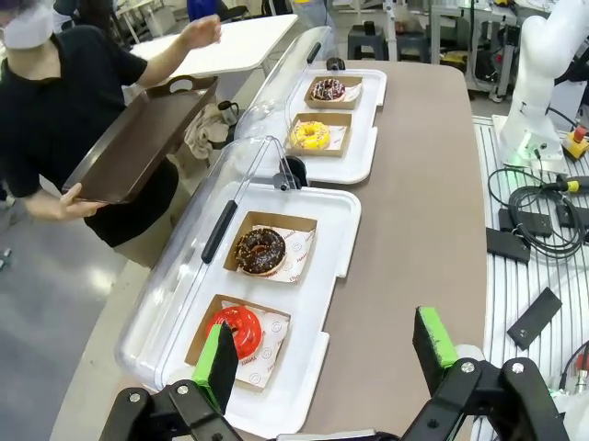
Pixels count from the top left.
Q1. Ignoring left and right, is the brown cardboard box at x=328, y=118 up or down from the red donut at x=242, y=321 in the picture?
A1. up

Q2. Is the chocolate donut at x=260, y=252 narrow enough to grasp if the fingers open to 2 inches? Answer yes or no.
A2. no

Q3. If you start at the chocolate donut at x=260, y=252 and move toward the red donut at x=242, y=321 in the picture, do you go down or up?
A3. down

Q4. Camera-relative depth: does the red donut at x=242, y=321 move closer or farther to get to the brown cardboard box at x=328, y=118?
A4. farther

